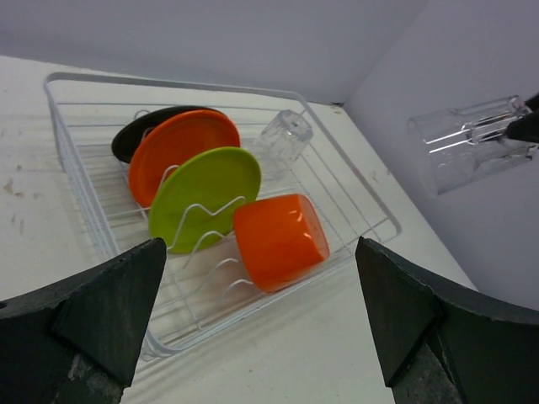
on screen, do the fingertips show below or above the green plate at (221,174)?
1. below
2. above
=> 1
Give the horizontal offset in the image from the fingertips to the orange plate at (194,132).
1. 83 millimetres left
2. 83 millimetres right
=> 1
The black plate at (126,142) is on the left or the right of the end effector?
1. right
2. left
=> 2
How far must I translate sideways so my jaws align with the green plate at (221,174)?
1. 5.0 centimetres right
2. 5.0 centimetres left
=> 2
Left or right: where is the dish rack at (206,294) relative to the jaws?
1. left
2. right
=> 1
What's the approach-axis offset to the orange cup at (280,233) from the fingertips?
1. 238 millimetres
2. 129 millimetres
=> 2
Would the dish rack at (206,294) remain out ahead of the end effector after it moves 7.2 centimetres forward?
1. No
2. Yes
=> 2
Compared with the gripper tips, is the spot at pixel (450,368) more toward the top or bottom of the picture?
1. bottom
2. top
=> 1
